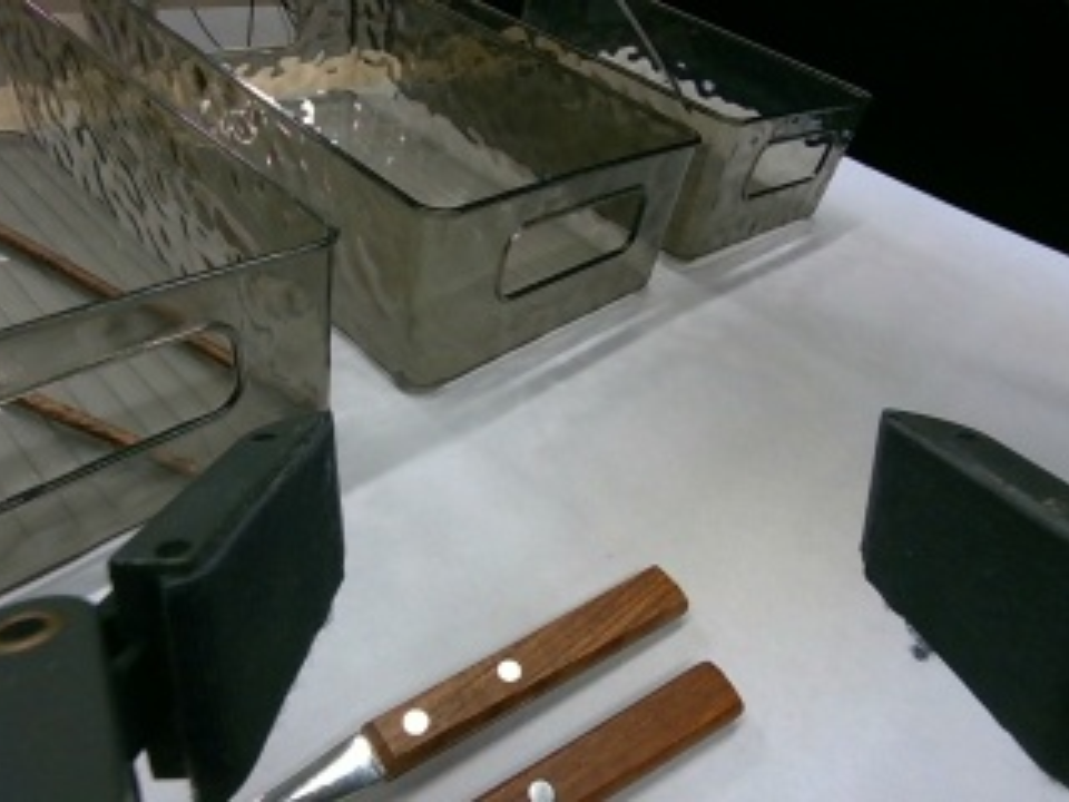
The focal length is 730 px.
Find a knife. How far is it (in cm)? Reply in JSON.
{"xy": [592, 629], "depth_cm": 19.7}
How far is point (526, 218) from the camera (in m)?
0.249
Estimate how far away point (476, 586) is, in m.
0.211
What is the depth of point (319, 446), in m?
0.090
